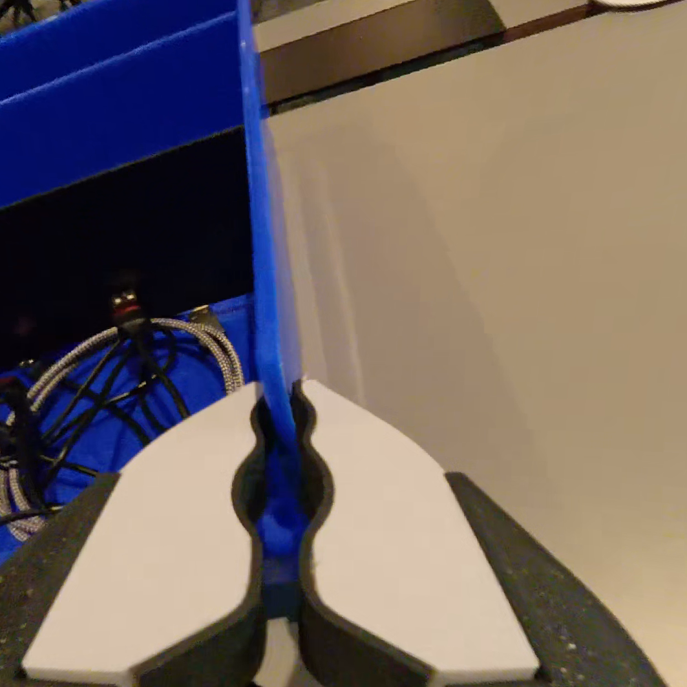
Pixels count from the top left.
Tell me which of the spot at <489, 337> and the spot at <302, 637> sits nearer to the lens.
spot at <302, 637>
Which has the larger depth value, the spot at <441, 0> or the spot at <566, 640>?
spot at <441, 0>
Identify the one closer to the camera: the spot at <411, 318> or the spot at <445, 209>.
spot at <411, 318>
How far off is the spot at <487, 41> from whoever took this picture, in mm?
401
